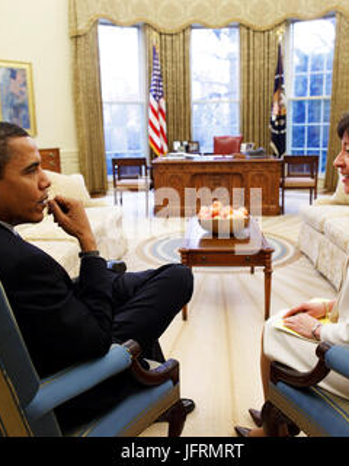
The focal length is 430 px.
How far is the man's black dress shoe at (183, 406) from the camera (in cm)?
191.3
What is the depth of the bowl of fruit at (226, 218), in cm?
322.1
